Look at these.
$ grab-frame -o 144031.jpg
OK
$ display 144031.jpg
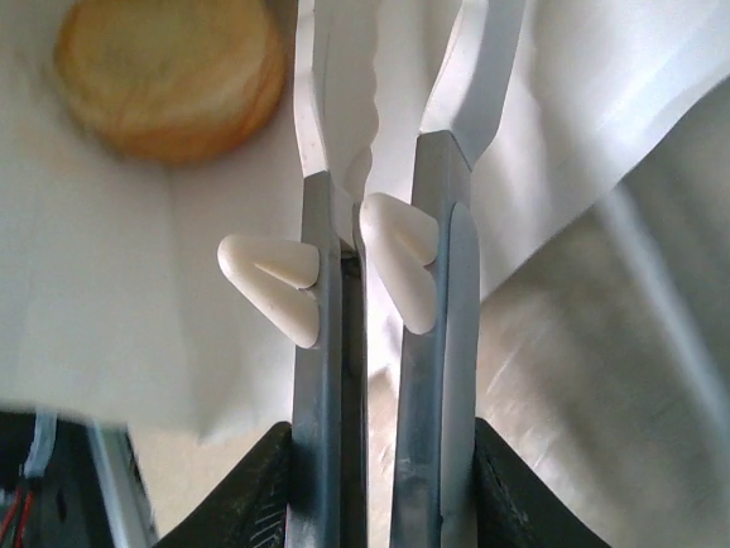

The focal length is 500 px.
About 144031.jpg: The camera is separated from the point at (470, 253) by 90 mm.
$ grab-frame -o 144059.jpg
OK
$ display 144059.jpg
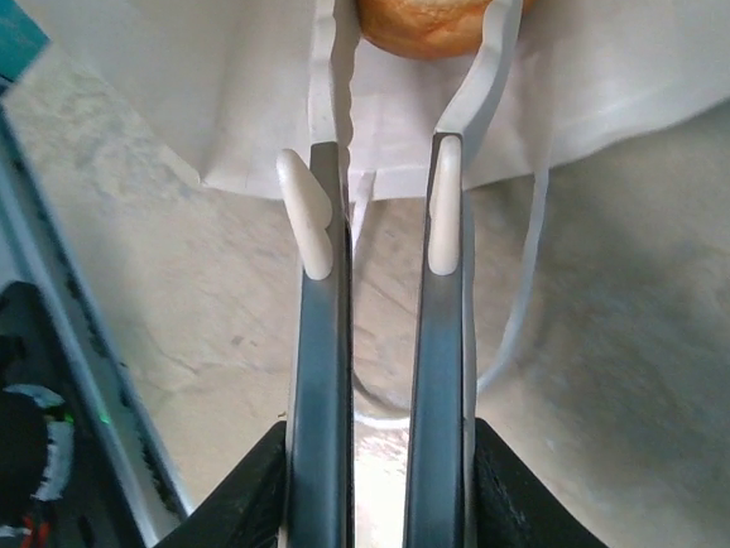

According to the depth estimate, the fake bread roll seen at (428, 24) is 139 mm from the camera.
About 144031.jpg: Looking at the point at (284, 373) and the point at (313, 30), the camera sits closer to the point at (313, 30).
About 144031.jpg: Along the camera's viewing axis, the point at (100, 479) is 243 mm out.
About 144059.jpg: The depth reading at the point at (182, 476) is 220 mm.
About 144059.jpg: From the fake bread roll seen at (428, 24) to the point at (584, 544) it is 132 mm.
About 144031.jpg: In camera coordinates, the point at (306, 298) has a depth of 88 mm.
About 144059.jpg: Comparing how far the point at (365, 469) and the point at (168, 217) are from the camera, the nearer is the point at (365, 469).
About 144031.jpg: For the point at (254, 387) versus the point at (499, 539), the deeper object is the point at (254, 387).
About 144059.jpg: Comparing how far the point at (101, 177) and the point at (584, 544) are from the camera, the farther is the point at (101, 177).
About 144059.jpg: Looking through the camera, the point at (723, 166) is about 164 mm away.
